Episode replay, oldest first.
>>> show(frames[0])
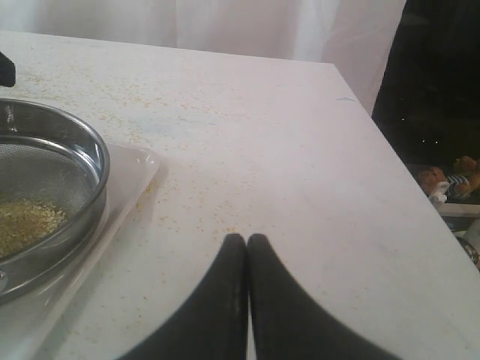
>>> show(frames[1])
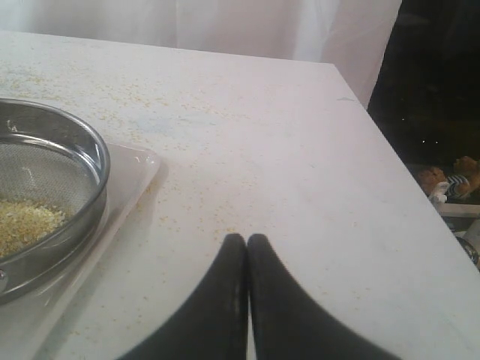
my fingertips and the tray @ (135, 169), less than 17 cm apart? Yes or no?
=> No
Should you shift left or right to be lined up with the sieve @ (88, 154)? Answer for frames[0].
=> Left for the sieve @ (88, 154).
